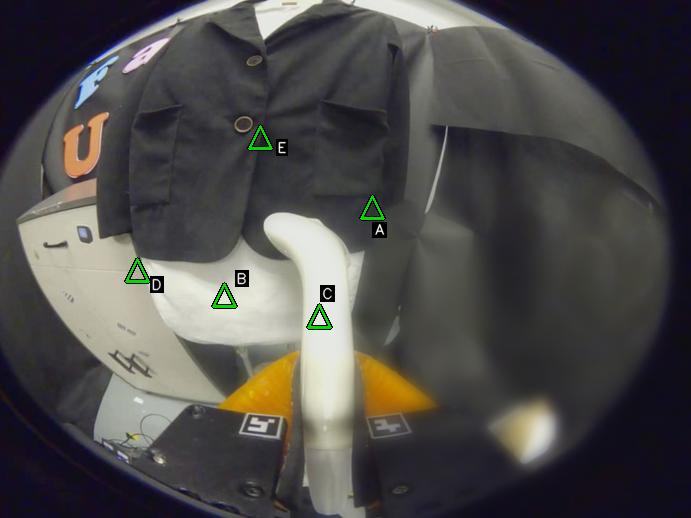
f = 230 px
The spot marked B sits 11.5 inches from the camera.
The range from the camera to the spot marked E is 8.7 inches.
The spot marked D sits 11.0 inches from the camera.
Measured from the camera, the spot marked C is 4.9 inches away.
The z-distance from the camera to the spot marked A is 12.2 inches.
